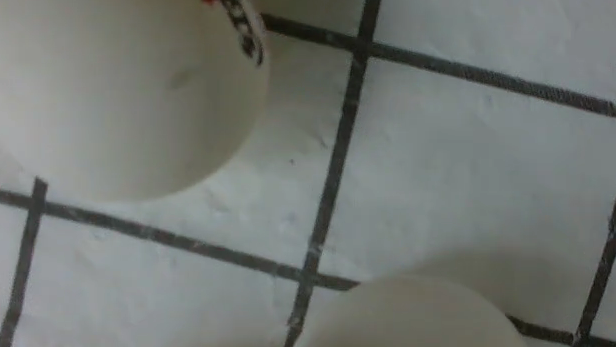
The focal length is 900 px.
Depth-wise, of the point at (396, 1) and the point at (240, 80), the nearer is the point at (240, 80).
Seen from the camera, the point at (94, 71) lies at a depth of twelve centimetres.
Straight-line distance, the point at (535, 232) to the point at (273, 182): four centimetres.
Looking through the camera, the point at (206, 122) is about twelve centimetres away.
